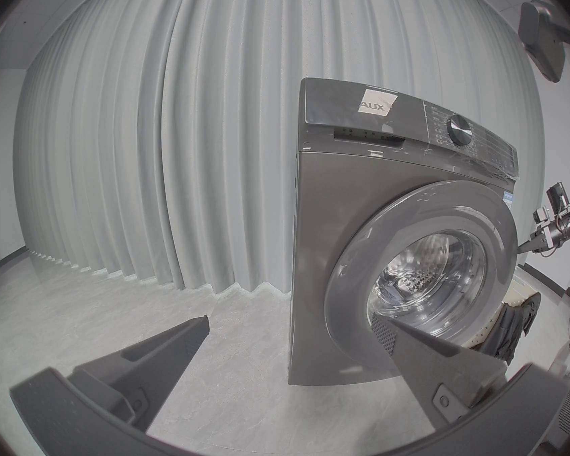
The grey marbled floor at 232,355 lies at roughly 59.2 centimeters from the camera.
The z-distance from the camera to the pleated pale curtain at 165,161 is 69.7 centimeters.
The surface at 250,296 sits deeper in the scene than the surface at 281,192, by 15.9 centimeters.
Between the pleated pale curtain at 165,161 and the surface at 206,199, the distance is 27.8 centimeters.
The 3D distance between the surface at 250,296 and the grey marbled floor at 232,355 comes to 37.7 centimeters.
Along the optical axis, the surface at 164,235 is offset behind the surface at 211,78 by 18.1 centimeters.
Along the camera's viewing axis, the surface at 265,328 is 74.2 centimeters out.
